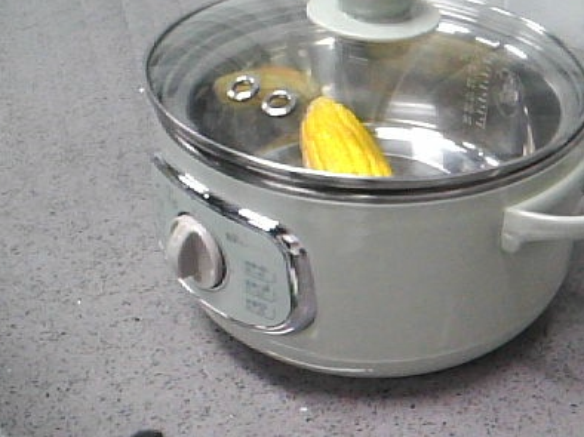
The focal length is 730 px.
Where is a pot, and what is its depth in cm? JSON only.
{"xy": [411, 271], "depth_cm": 33.9}
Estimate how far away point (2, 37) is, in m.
0.76
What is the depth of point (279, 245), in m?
0.33
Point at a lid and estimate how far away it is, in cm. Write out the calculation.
Location: (233, 102)
Edges: (147, 77), (578, 60)
Size in the image = √((578 - 147)² + (77 - 60)²) = 431 px
Actual size ≈ 23.8 cm
Depth = focal length · actual size / size in the image = 730 · 23.8 / 431 = 40.3 cm
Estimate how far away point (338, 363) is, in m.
0.38
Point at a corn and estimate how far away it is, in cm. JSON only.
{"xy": [338, 145], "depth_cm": 42.9}
